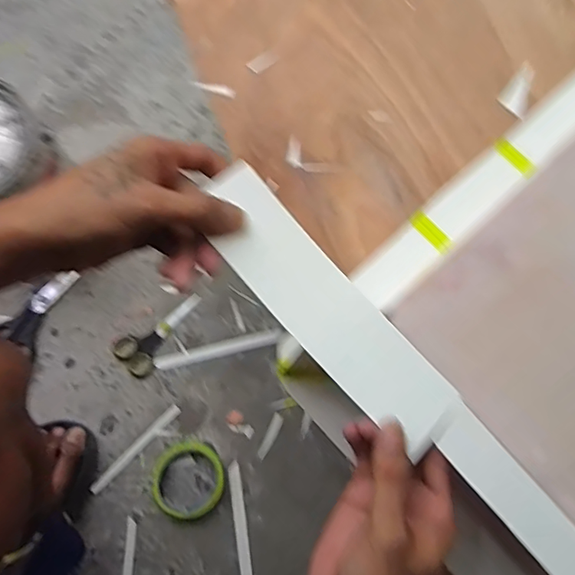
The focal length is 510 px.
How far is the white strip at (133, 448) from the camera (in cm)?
68.6
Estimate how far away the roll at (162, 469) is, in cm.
66.6
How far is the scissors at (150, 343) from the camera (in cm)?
72.2
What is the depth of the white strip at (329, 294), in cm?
34.5
